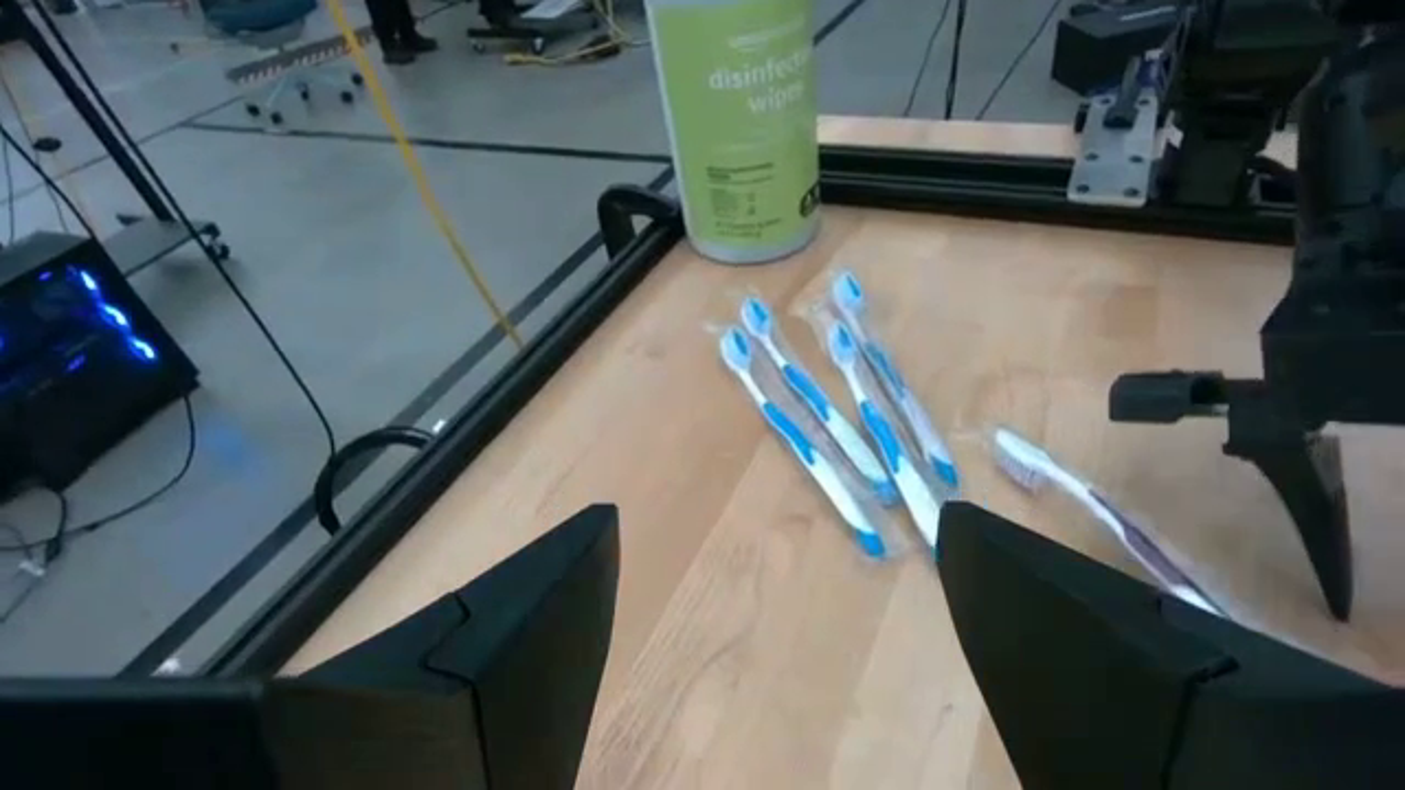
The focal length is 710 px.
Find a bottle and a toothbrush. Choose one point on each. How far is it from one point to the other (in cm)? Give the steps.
Bottle: at (734, 47), depth ≈ 42.9 cm
Toothbrush: at (734, 341), depth ≈ 45.1 cm
Gap across the image ≈ 17.7 cm
Depth gap = 45.1 − 42.9 = 2.2 cm
Straight-line distance = √(gap across the image² + depth gap²) = √(17.7² + 2.2²) = 17.8 cm
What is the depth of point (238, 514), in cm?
163.9
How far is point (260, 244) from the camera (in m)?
2.736
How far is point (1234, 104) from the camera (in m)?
0.432
